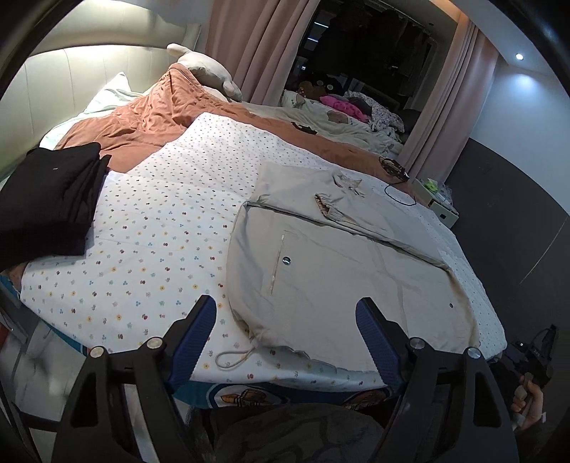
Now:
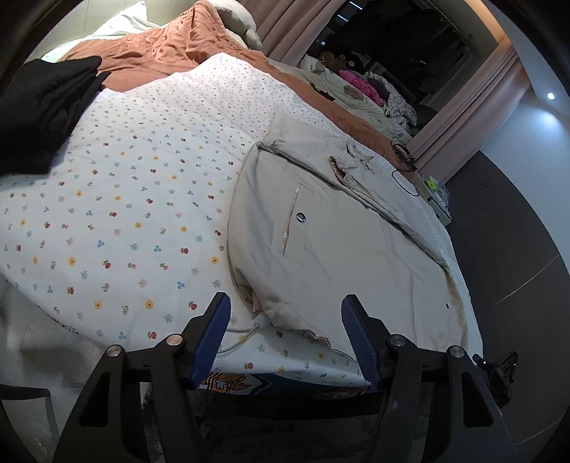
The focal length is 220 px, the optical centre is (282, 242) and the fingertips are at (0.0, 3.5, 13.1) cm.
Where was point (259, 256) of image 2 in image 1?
[249, 299]
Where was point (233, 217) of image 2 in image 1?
[228, 272]
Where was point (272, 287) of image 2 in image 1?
[258, 319]
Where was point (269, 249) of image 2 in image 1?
[259, 292]
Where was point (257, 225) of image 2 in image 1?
[247, 276]
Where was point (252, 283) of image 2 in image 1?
[244, 318]
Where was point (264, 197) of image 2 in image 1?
[254, 250]
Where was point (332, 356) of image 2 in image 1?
[319, 366]
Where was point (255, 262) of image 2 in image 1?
[245, 304]
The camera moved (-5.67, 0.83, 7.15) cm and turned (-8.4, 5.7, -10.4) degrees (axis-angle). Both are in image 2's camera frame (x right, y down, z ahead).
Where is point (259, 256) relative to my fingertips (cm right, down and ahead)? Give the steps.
In image 1: (249, 299)
Lens distortion: small
Corrected for the turn = (249, 299) rotated by (8.4, -5.7, 10.4) degrees = (220, 258)
Parallax in x = 220 - 259 = -39 px
Pixels from centre = 220 - 282 = -62 px
Depth = (focal length · move right - pixels from centre · move ahead) / parallax = (220 · (-5.67) - (-62) · 7.15) / (-39) = (-1247.4 - (-443.3)) / (-39) = -804.1 / (-39) = 20.6 cm
Right of the camera = (x - centre x) · depth / focal length = (259 - 282) · 20.6 / 220 = -2.2 cm
Down from the camera = (y - centre y) · depth / focal length = (256 - 242) · 20.6 / 220 = 1.3 cm
Offset = (right, down, depth) - fingertips = (-2.2, 1.3, 20.6) - (0.0, 3.5, 13.1) = (-2.2, -2.2, 7.5) cm
Between the fingers? no
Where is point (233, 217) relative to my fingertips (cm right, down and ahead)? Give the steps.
In image 1: (228, 272)
Lens distortion: small
Corrected for the turn = (228, 272) rotated by (8.4, -5.7, 10.4) degrees = (203, 228)
Parallax in x = 203 - 233 = -30 px
Pixels from centre = 203 - 282 = -79 px
Depth = (focal length · move right - pixels from centre · move ahead) / parallax = (220 · (-5.67) - (-79) · 7.15) / (-30) = (-1247.4 - (-564.85)) / (-30) = -682.55 / (-30) = 22.8 cm
Right of the camera ≈ -5.2 cm
Down from the camera ≈ -2.7 cm
Offset = (right, down, depth) - fingertips = (-5.2, -2.7, 22.8) - (0.0, 3.5, 13.1) = (-5.2, -6.2, 9.7) cm
Between the fingers? no
